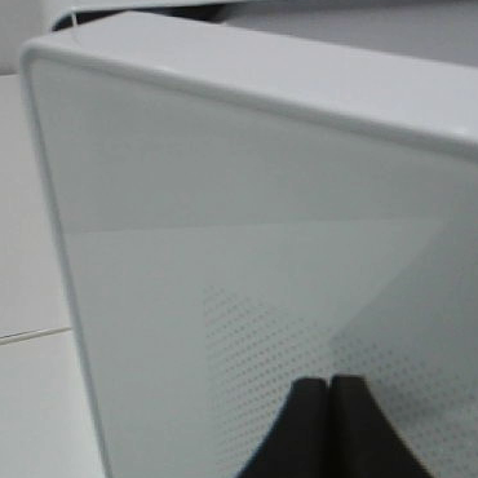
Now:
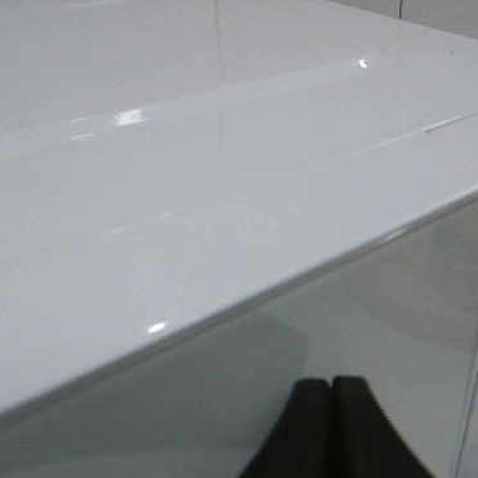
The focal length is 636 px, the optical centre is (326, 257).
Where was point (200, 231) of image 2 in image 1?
out of view
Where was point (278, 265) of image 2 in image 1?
out of view
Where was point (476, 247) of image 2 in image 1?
out of view
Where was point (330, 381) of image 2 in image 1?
on the gripper
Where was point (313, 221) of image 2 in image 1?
out of view
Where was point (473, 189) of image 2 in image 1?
out of view
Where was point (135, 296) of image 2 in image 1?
out of view
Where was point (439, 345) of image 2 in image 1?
out of view
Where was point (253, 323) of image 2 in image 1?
out of view
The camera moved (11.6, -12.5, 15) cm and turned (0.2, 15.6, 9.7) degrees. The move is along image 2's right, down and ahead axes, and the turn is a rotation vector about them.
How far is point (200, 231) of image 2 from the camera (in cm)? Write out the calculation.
Match in image 1: out of view, so can't triangulate
Depth ≈ 11.3 cm
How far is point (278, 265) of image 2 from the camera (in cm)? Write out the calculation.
Match in image 1: out of view, so can't triangulate
Depth ≈ 10.6 cm
